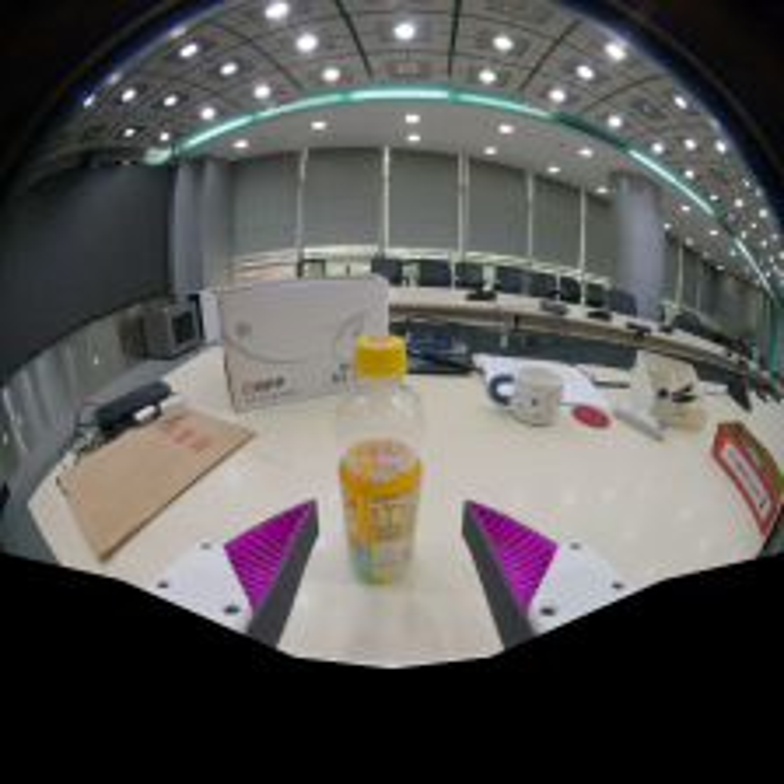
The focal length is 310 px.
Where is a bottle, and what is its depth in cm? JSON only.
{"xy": [379, 467], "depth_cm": 18.6}
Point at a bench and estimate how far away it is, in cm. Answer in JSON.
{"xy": [596, 491], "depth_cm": 33.4}
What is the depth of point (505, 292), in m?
4.583
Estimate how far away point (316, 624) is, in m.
0.194
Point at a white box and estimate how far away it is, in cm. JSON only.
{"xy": [295, 344], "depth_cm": 51.4}
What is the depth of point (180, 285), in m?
3.270
